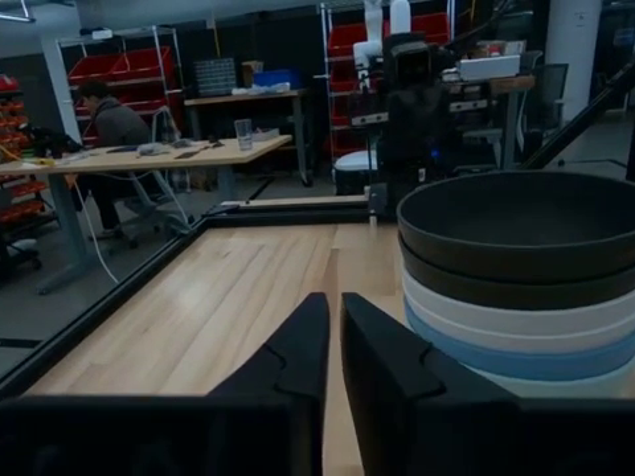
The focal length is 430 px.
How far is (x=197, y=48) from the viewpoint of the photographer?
510.7cm

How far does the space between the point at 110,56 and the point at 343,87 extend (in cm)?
289.8

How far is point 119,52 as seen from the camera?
16.866 feet

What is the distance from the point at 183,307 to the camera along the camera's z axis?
0.517 metres

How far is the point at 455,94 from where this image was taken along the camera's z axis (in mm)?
556

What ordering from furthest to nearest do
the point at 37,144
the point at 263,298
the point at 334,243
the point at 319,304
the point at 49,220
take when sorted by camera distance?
1. the point at 49,220
2. the point at 37,144
3. the point at 334,243
4. the point at 263,298
5. the point at 319,304

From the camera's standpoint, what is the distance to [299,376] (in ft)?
0.208

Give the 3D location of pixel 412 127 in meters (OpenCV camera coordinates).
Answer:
(0.118, -0.138, 0.543)

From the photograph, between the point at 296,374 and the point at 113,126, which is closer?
the point at 296,374

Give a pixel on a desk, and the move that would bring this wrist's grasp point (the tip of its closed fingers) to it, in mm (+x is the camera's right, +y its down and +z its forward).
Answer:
(140, 163), offset (-982, -432, 2215)

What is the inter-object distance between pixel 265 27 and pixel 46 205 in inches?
119.46

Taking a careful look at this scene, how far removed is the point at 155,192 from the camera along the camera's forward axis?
3.574m

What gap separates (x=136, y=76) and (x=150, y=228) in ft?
7.621

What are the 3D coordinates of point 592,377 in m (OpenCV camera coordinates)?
(0.164, 0.084, 0.259)

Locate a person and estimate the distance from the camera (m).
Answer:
(114,126), 3.338 m

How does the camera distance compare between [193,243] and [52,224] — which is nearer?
[193,243]

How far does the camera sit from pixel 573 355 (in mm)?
253

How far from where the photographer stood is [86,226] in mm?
3757

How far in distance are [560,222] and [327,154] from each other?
15.955 ft
